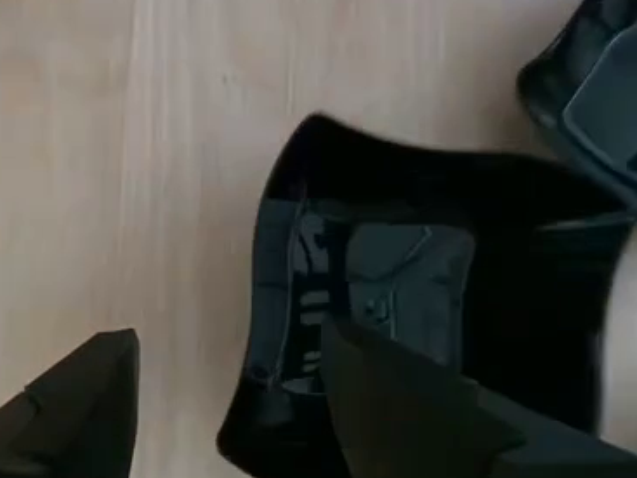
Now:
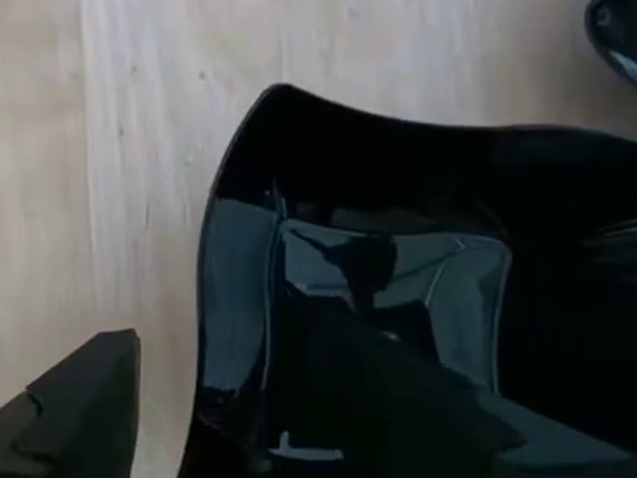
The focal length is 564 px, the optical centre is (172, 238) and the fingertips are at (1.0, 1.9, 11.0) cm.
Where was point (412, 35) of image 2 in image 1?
[391, 68]
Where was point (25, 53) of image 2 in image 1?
[83, 39]
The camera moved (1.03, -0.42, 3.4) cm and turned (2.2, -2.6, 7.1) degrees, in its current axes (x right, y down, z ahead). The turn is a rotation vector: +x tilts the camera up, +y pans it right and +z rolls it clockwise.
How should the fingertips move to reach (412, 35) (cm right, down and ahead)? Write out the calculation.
In image 1: (391, 68)
Lens distortion: small
With the camera's turn undone = (391, 68) rotated by (-2.2, 2.6, -7.1) degrees = (396, 61)
Parallax in y = 61 - 35 = 26 px
Pixels from centre = 61 - 238 = -177 px
Depth = (focal length × move down - pixels from centre × move ahead) / parallax = (564 × (-0.42) - (-177) × 3.4) / 26 = (-236.88 - (-601.8)) / 26 = 364.92 / 26 = 14.0 cm
Right of the camera = (x - centre x) × depth / focal length = (412 - 172) × 14.0 / 564 = 6.0 cm
Down from the camera = (y - centre y) × depth / focal length = (35 - 238) × 14.0 / 564 = -5.0 cm
From the fingertips = (right, down, depth) - fingertips = (6.0, -5.0, 14.0) - (1.0, 1.9, 11.0) = (5.0, -6.9, 3.0) cm
Would closing now pinch that exact spot? no
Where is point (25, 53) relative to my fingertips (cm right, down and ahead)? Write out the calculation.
In image 1: (83, 39)
Lens distortion: small
With the camera's turn undone = (83, 39) rotated by (-2.2, 2.6, -7.1) degrees = (88, 75)
Parallax in x = 88 - 25 = 63 px
Pixels from centre = 88 - 172 = -84 px
Depth = (focal length × move right - pixels from centre × move ahead) / parallax = (564 × 1.03 - (-84) × 3.4) / 63 = (580.92 - (-285.6)) / 63 = 866.52 / 63 = 13.8 cm
Right of the camera = (x - centre x) × depth / focal length = (25 - 172) × 13.8 / 564 = -3.6 cm
Down from the camera = (y - centre y) × depth / focal length = (53 - 238) × 13.8 / 564 = -4.5 cm
From the fingertips = (right, down, depth) - fingertips = (-3.6, -4.5, 13.8) - (1.0, 1.9, 11.0) = (-4.6, -6.4, 2.8) cm
Would closing now pinch that exact spot? no
